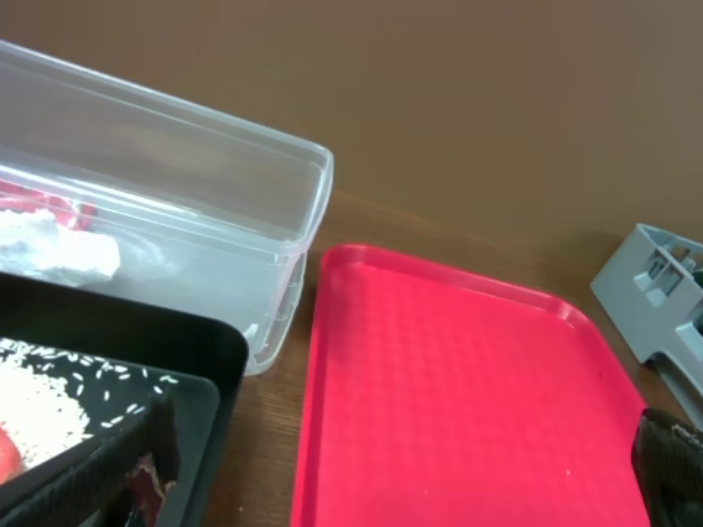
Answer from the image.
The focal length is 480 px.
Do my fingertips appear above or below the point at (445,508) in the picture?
In the picture, the fingertips are above the point at (445,508).
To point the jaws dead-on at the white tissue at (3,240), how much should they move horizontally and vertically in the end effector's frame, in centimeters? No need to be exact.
It's 23 cm to the left and 4 cm down.
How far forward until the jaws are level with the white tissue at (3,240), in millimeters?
Estimated 180 mm.
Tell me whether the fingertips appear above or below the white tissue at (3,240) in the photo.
The fingertips appear below the white tissue at (3,240) in the photo.
